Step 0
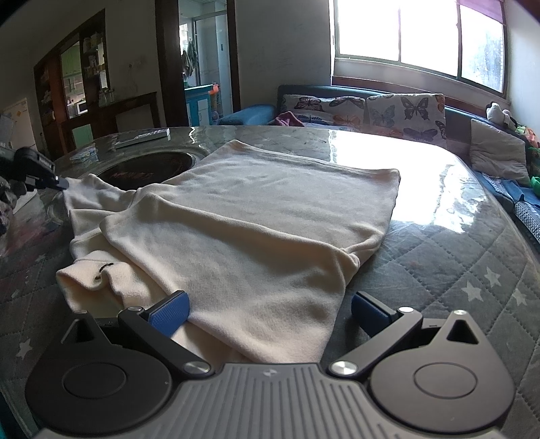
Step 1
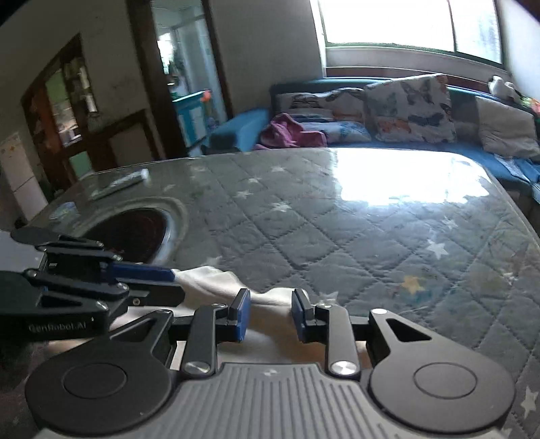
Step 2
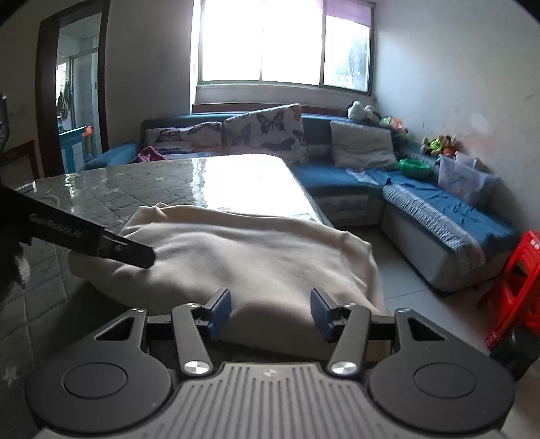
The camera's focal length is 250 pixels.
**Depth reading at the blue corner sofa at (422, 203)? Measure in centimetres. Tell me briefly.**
Estimated at 124.5 cm.

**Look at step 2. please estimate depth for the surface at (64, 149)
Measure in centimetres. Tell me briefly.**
Approximately 212.5 cm.

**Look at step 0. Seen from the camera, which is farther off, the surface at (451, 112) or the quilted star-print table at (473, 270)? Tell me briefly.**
The surface at (451, 112), by depth.

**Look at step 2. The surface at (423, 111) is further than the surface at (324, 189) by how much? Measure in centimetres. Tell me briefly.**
My estimate is 37.0 cm.

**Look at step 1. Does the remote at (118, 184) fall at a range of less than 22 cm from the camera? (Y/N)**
N

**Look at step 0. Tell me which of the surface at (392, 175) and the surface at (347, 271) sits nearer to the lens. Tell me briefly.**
Going with the surface at (347, 271).

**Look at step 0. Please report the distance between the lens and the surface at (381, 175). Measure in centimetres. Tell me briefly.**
Around 30.8 cm.

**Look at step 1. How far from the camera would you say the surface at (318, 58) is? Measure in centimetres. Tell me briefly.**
149.1 cm from the camera.

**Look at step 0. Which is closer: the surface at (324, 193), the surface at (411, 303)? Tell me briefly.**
The surface at (411, 303) is closer to the camera.

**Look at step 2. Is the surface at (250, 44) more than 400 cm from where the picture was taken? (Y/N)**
N

